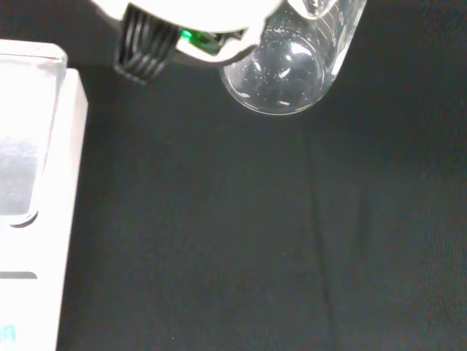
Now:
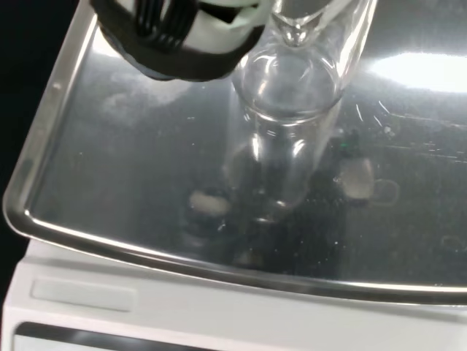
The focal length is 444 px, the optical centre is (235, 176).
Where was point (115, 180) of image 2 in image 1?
out of view
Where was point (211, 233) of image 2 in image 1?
out of view
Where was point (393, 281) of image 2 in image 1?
out of view
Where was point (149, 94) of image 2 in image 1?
out of view
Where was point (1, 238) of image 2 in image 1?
out of view
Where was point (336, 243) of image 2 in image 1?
out of view
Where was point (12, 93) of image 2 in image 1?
out of view
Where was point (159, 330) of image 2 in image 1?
out of view
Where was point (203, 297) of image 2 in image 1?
out of view
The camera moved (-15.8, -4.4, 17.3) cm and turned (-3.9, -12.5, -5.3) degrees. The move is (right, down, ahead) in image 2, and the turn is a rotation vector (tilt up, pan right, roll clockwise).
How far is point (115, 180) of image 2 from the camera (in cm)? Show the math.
Same point in image 1: out of view, so can't triangulate
Depth by eye ~ 17.4 cm
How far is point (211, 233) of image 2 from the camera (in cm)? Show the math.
Same point in image 1: out of view, so can't triangulate
Depth by eye ~ 16.5 cm
